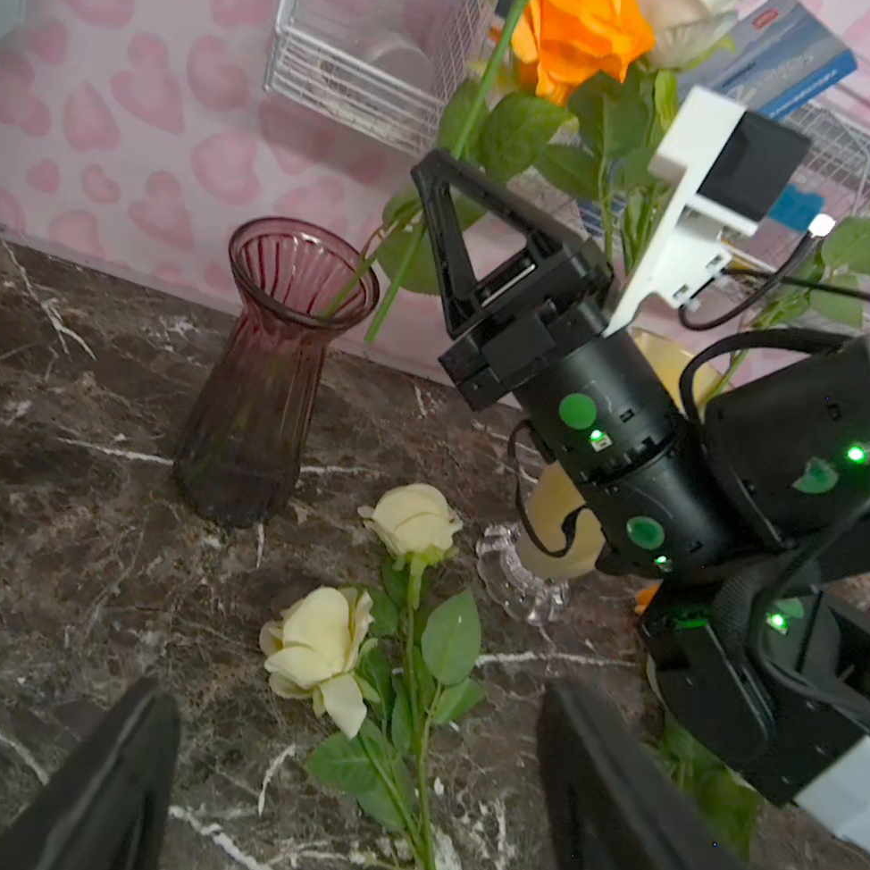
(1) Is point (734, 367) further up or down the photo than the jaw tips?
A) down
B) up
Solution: B
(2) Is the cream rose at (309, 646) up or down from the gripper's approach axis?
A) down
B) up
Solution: A
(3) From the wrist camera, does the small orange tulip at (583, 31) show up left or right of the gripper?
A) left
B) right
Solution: B
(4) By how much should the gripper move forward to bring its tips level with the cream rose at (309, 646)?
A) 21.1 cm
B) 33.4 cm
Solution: A
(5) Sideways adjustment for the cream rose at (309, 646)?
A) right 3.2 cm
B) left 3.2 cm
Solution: B
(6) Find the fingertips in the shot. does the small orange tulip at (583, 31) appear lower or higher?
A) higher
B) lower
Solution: A
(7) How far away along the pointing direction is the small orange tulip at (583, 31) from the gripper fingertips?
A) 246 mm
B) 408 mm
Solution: A
